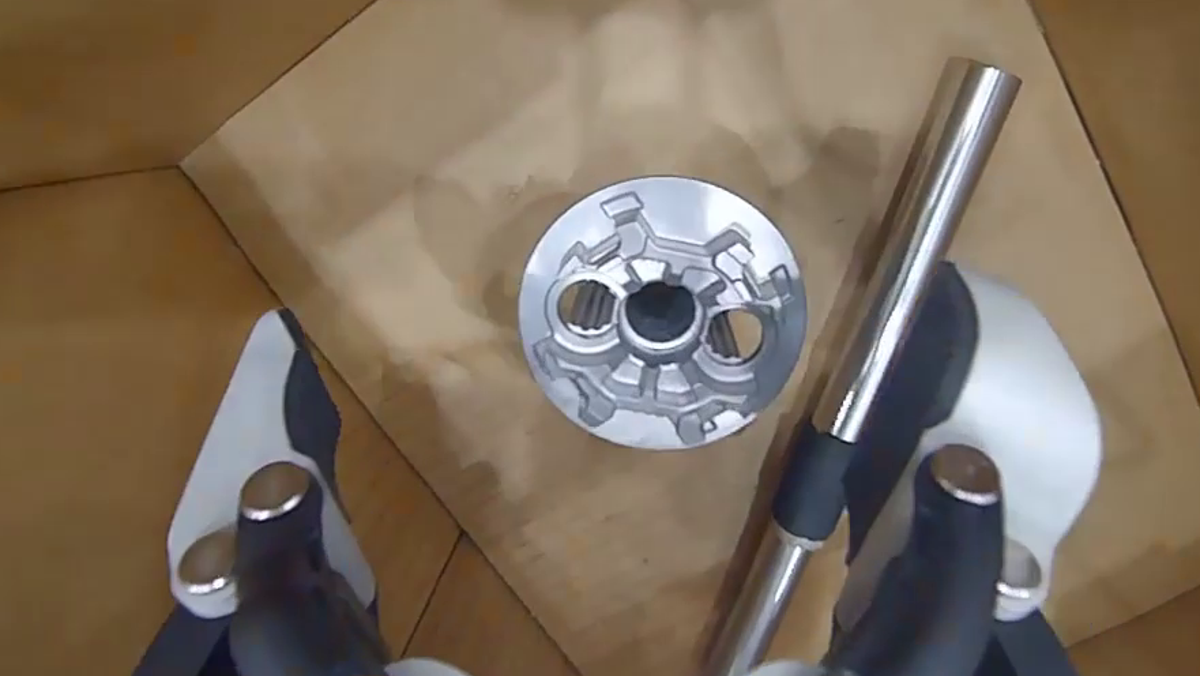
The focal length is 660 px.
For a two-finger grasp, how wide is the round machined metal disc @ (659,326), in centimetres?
Approx. 5.9 cm
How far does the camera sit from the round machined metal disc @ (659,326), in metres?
Approx. 0.138 m
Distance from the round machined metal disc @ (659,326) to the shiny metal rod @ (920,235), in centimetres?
Approx. 8.2 cm
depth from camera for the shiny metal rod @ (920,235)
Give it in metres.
Approx. 0.175 m
